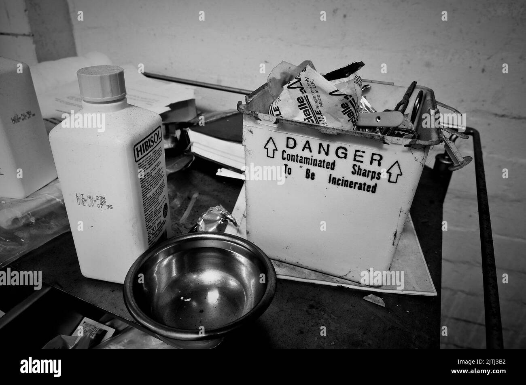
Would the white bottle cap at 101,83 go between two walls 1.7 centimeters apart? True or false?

False.

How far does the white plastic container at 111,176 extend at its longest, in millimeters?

186

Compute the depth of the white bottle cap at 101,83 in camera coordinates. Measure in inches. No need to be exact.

14

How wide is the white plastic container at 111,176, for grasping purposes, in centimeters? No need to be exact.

9

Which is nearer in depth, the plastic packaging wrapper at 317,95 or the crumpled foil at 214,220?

plastic packaging wrapper

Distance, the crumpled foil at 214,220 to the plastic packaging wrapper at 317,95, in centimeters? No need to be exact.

18

